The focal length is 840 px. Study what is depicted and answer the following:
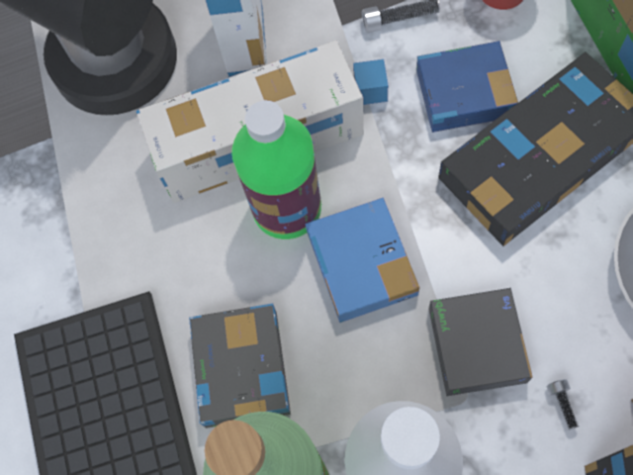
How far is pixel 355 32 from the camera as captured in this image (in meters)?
0.879

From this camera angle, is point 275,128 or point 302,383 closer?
point 275,128

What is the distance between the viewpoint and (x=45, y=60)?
85.0 cm

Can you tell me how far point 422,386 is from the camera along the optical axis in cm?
74.3

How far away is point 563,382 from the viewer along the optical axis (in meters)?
0.718

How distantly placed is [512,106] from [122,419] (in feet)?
1.522

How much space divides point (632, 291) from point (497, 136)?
0.607 feet

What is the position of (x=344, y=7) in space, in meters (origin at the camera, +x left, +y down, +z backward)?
(-0.044, -0.362, -1.322)

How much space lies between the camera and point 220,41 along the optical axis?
0.793m

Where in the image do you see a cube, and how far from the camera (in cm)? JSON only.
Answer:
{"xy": [372, 80], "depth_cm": 82.1}

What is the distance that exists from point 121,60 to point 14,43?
35.6cm

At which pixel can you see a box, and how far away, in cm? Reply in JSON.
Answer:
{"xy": [479, 341], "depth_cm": 72.6}

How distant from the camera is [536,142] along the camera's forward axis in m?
0.779

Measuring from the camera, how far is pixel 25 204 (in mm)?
833

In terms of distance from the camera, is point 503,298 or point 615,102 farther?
point 615,102

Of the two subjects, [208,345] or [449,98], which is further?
[449,98]

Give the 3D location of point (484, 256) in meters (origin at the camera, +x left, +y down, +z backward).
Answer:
(-0.156, 0.018, -0.782)

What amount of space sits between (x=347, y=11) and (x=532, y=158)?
648 millimetres

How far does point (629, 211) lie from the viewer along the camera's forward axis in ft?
2.588
